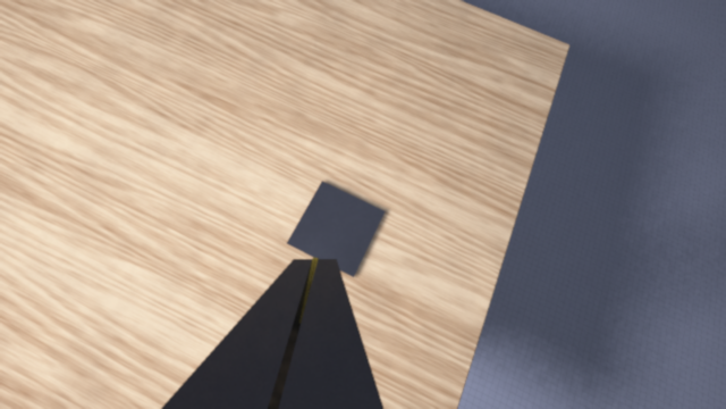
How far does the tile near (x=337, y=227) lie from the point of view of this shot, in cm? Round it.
41 cm
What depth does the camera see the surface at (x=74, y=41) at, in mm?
471 mm
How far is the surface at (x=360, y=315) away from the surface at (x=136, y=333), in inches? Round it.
11 in
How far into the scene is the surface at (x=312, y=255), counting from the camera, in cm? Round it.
39 cm
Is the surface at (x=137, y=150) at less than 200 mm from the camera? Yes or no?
No
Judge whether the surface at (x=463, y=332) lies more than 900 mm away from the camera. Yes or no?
No
